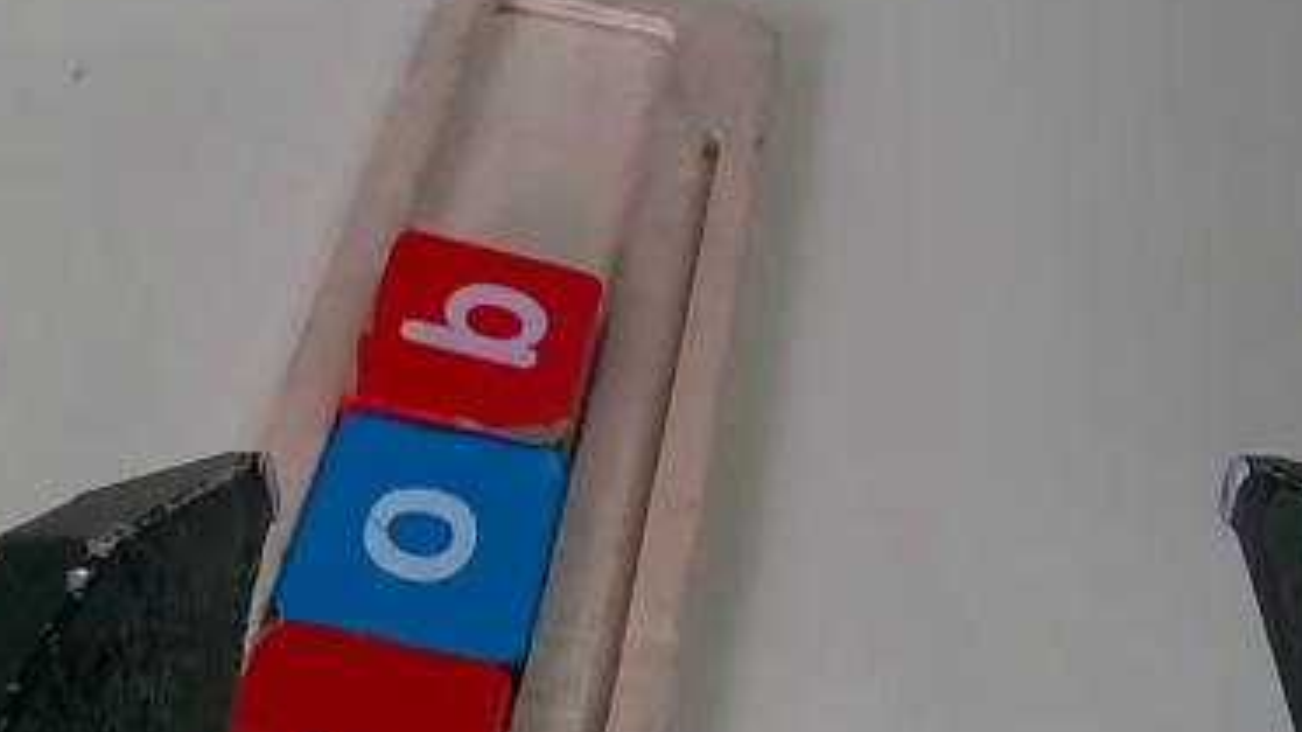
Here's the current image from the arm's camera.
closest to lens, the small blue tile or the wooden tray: The small blue tile
